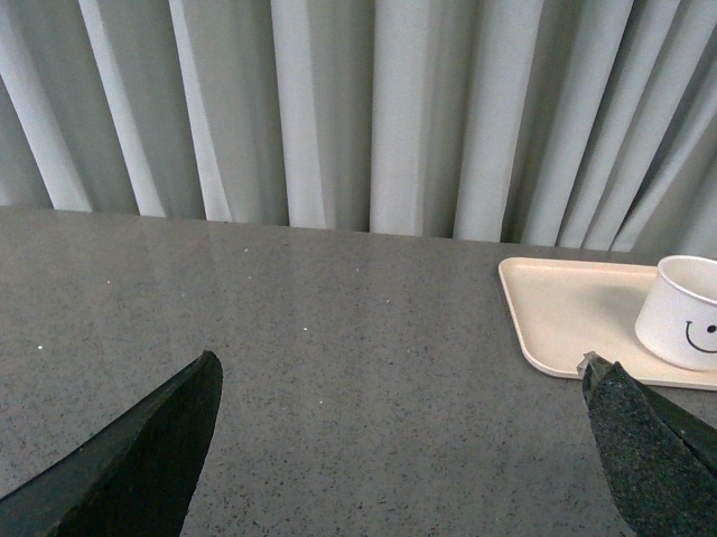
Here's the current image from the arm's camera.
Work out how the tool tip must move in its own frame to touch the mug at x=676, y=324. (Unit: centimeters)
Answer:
You'd move 28.7 cm right, 17.6 cm down and 25.5 cm forward.
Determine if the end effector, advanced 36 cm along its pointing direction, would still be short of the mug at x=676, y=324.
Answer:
no
